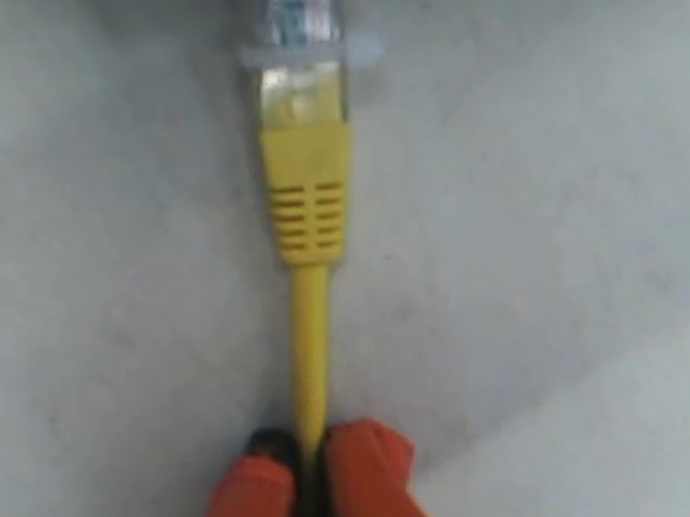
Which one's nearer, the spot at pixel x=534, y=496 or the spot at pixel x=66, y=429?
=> the spot at pixel x=66, y=429
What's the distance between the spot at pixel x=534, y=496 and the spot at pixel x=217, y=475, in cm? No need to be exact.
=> 5 cm
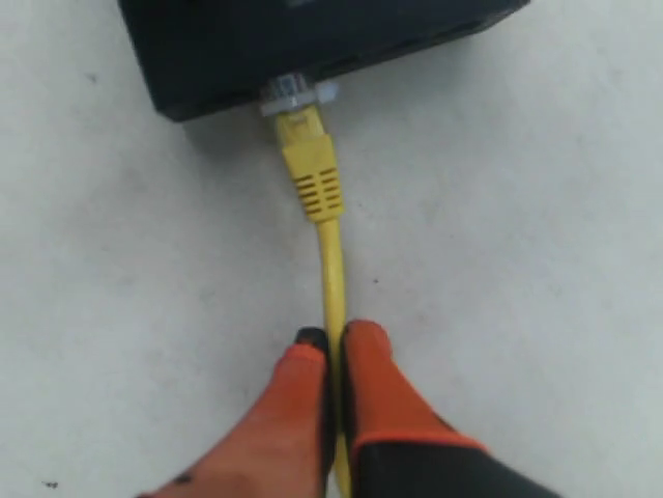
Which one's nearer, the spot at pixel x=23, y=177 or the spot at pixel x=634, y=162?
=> the spot at pixel x=23, y=177
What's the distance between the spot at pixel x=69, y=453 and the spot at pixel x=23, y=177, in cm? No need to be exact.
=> 8 cm
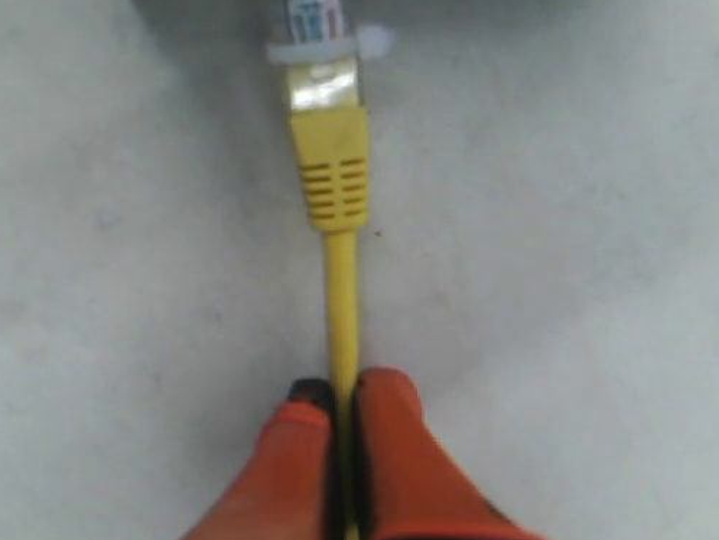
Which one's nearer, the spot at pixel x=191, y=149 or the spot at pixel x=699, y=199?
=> the spot at pixel x=191, y=149
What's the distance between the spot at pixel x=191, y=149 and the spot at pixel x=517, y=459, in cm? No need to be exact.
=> 9 cm
